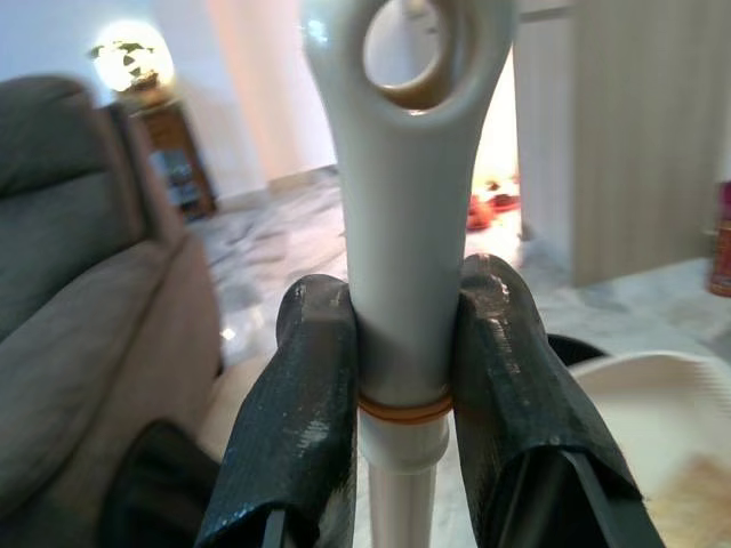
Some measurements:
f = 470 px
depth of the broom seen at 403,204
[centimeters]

Around 7.0 cm.

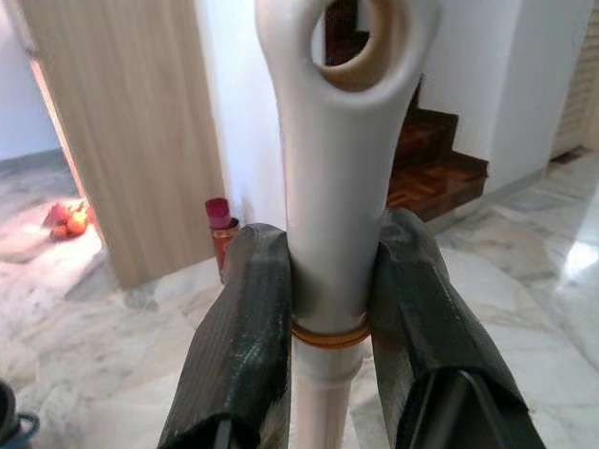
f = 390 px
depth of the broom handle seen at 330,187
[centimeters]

Around 7.2 cm.

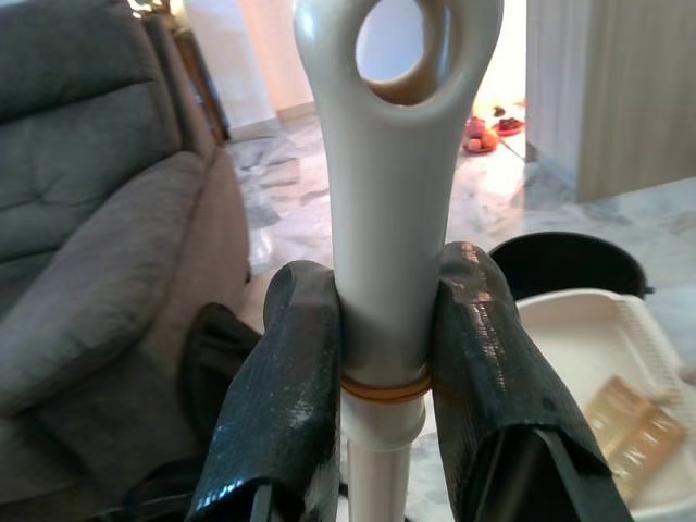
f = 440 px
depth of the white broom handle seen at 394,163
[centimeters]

Around 6.5 cm.

